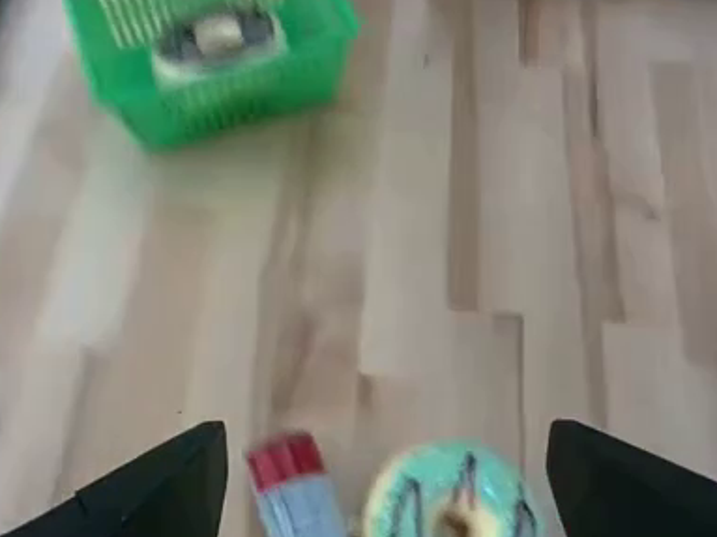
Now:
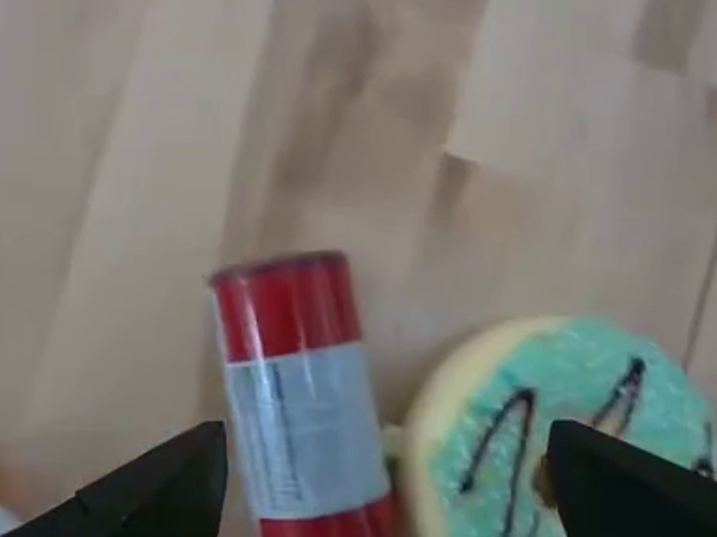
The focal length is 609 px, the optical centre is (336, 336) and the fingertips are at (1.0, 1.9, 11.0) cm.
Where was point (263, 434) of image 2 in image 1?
[280, 528]
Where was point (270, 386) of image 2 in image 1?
[280, 501]
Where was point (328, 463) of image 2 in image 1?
out of view
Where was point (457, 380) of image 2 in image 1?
[380, 483]
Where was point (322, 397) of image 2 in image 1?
[308, 502]
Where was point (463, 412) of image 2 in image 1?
[385, 499]
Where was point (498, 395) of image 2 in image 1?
[400, 486]
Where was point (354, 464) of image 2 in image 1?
out of view
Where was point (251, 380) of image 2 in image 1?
[269, 500]
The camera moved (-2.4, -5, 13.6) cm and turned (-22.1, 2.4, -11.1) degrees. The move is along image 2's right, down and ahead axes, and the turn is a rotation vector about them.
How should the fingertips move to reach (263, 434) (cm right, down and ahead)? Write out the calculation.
Match in image 1: (280, 528)
Lens distortion: small
Without the rotation = (280, 528) rotated by (22.1, -2.4, 11.1) degrees = (244, 273)
Disparity in y = 273 − 434 = -161 px
Pixels from centre = 273 − 336 = -63 px
Depth = (focal length × move down − pixels from centre × move ahead) / disparity = (609 × (-5) − (-63) × 13.6) / (-161) = (-3045 − (-856.8)) / (-161) = -2188.2 / (-161) = 13.6 cm
Right of the camera = (x − centre x) × depth / focal length = (263 − 336) × 13.6 / 609 = -1.6 cm
Down from the camera = (y − centre y) × depth / focal length = (434 − 336) × 13.6 / 609 = 2.2 cm
From the fingertips = (right, down, depth) − fingertips = (-1.6, 2.2, 13.6) − (1.0, 1.9, 11.0) = (-2.6, 0.3, 2.6) cm
If I closed now, would that point be between the fingertips? no
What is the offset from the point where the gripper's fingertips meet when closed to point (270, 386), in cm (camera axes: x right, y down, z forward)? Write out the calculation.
Match in image 1: (280, 501)
Lens distortion: small
Without the rotation = (280, 501) rotated by (22.1, -2.4, 11.1) degrees = (248, 247)
Disparity in y = 247 − 386 = -139 px
Pixels from centre = 247 − 336 = -89 px
Depth = (focal length × move down − pixels from centre × move ahead) / disparity = (609 × (-5) − (-89) × 13.6) / (-139) = (-3045 − (-1210.4)) / (-139) = -1834.6 / (-139) = 13.2 cm
Right of the camera = (x − centre x) × depth / focal length = (270 − 336) × 13.2 / 609 = -1.4 cm
Down from the camera = (y − centre y) × depth / focal length = (386 − 336) × 13.2 / 609 = 1.1 cm
From the fingertips = (right, down, depth) − fingertips = (-1.4, 1.1, 13.2) − (1.0, 1.9, 11.0) = (-2.4, -0.8, 2.2) cm
If I closed now, would that point be between the fingertips? no
